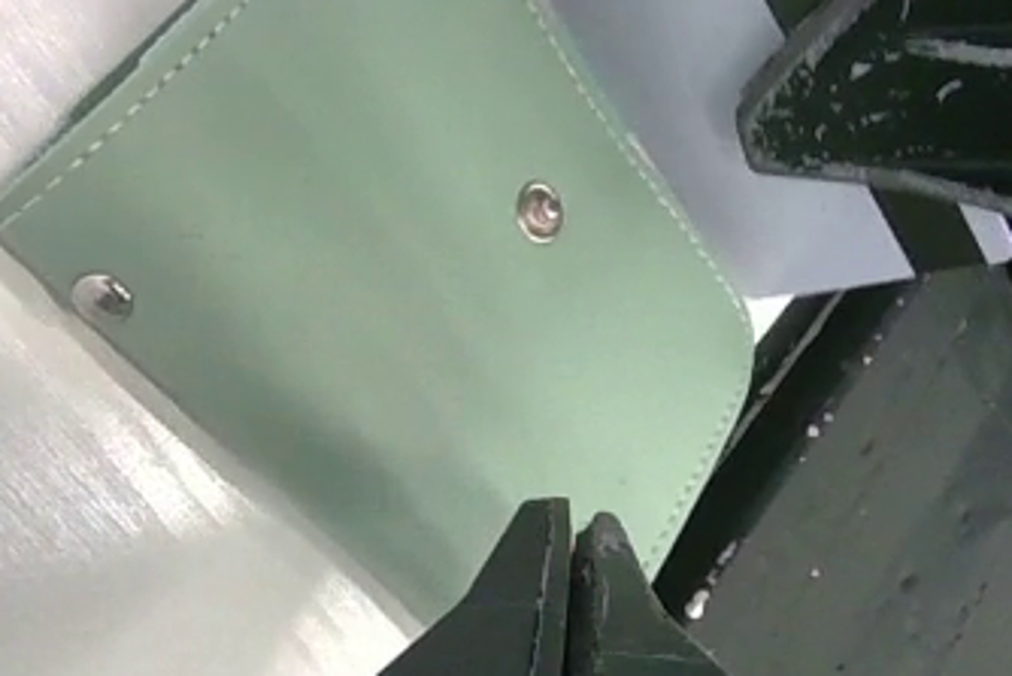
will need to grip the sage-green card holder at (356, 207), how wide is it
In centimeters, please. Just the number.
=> 10.6
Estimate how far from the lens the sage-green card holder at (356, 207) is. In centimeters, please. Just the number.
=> 15.6
